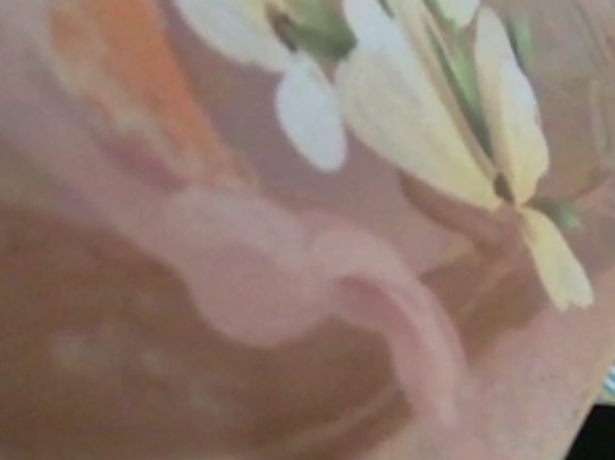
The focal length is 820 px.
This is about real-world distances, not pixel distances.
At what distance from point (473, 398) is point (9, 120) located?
43 millimetres

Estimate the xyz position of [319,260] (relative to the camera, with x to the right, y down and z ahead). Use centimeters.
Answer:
(0.1, 0.2, 6.0)

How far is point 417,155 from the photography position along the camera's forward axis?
0.070 m

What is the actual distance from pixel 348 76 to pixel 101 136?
23 mm

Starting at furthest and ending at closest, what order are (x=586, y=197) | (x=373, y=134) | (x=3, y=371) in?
(x=586, y=197) > (x=373, y=134) > (x=3, y=371)

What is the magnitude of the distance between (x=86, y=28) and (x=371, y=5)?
0.027m

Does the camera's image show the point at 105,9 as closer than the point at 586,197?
Yes

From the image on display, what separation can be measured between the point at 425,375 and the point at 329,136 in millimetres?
20

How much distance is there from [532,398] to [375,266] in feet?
0.079

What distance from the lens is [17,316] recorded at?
0.046 metres

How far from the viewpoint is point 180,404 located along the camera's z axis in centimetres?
5.1

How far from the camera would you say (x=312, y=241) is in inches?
2.36

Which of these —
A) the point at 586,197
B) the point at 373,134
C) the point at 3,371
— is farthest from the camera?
the point at 586,197

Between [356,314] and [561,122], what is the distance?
0.044 meters

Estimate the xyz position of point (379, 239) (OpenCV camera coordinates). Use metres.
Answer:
(0.006, 0.001, 0.065)

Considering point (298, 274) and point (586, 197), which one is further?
point (586, 197)

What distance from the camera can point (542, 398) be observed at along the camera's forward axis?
0.253ft

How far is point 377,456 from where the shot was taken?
60 mm

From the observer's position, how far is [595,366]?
3.41 inches

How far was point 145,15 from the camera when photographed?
2.19 inches

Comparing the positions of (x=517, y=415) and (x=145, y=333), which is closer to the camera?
(x=145, y=333)

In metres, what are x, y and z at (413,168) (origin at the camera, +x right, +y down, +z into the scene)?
(0.009, -0.005, 0.070)

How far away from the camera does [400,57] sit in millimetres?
72
